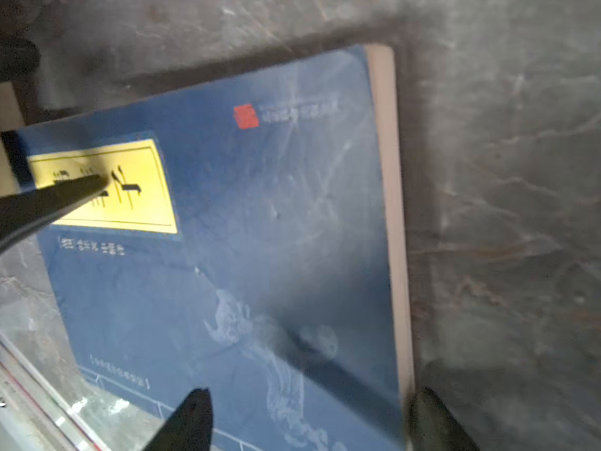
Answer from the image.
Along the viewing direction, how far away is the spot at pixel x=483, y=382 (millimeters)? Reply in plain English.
The spot at pixel x=483, y=382 sits about 89mm away.
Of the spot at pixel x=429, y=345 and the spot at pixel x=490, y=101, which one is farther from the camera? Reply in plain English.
The spot at pixel x=429, y=345 is the more distant one.
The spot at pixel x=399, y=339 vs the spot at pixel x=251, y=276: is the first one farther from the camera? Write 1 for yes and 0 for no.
0
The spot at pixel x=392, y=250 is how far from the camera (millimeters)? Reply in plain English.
88mm or so.
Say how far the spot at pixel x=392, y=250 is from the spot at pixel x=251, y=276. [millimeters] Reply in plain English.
They're about 47mm apart.
